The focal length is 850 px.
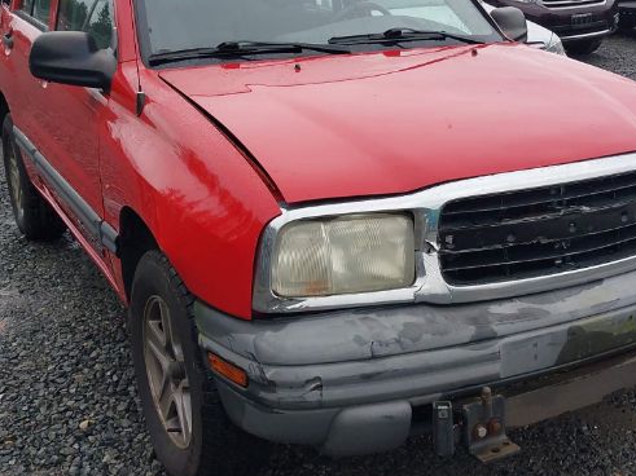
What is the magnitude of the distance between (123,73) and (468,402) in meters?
1.65

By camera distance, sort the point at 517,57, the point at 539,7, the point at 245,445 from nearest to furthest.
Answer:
the point at 245,445
the point at 517,57
the point at 539,7

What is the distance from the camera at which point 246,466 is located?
2640 millimetres

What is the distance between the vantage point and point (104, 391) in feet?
11.6

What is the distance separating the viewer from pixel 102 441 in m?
3.19

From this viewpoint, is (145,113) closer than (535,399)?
No

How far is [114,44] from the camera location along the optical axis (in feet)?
10.2

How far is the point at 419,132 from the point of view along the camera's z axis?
2413mm

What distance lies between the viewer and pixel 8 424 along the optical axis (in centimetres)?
332

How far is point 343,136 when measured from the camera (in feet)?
7.84

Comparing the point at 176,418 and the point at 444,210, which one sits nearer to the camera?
the point at 444,210

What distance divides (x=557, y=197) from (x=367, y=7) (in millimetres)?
1561

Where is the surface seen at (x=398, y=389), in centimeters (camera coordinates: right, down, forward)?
(20, 38, 214)

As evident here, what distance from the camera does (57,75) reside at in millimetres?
3006

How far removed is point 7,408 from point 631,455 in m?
2.37

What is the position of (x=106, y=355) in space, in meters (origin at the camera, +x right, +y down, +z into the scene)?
(-0.95, 0.52, 3.85)

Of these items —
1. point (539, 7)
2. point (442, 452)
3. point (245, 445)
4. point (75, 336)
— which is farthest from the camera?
point (539, 7)

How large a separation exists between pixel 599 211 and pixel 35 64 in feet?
6.46

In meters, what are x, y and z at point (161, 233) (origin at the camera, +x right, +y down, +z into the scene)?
(-0.47, -0.01, 2.56)

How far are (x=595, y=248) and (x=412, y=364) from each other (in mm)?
674

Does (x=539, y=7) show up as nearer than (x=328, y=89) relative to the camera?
No

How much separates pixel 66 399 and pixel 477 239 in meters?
2.01

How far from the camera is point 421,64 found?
10.2ft
